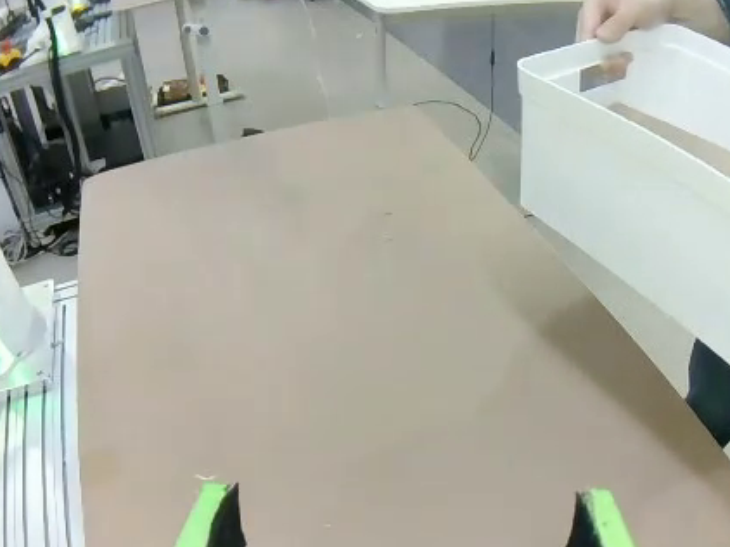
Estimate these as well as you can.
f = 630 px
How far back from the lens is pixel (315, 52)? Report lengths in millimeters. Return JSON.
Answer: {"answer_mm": 3878}
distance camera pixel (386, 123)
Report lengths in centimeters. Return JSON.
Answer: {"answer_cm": 106.7}
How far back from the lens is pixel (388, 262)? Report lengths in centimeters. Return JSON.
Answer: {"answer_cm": 77.6}
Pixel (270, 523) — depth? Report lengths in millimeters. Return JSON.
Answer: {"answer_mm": 508}
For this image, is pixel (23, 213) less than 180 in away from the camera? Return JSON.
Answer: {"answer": true}
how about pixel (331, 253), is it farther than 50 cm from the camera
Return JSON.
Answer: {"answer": true}
